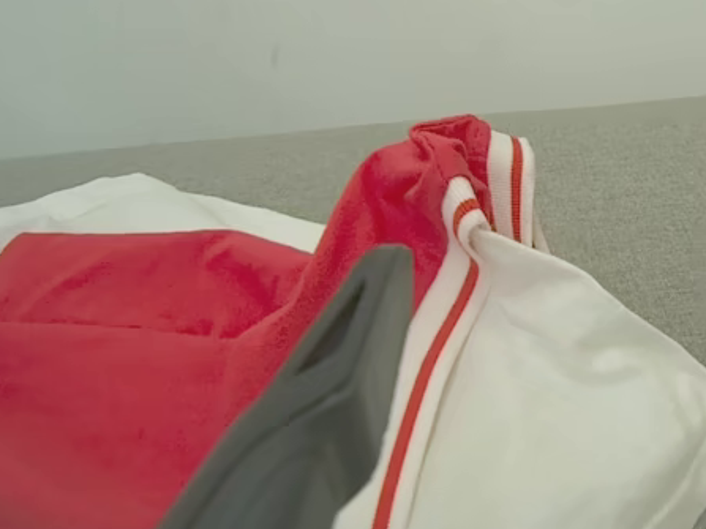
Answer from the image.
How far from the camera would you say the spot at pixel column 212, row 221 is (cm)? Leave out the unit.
36.8
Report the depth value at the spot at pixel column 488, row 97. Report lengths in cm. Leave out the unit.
68.3
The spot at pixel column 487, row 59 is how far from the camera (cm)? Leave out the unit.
66.7
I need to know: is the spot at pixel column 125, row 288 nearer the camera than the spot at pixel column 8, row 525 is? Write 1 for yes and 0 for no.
0
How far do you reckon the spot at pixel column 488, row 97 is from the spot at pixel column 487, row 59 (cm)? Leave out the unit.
3.4
